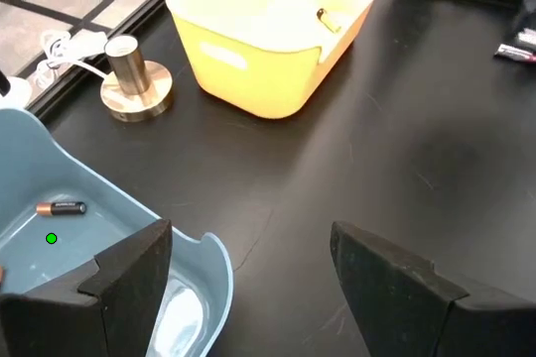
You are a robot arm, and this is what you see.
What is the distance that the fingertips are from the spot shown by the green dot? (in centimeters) About 32.1 centimetres from the spot shown by the green dot.
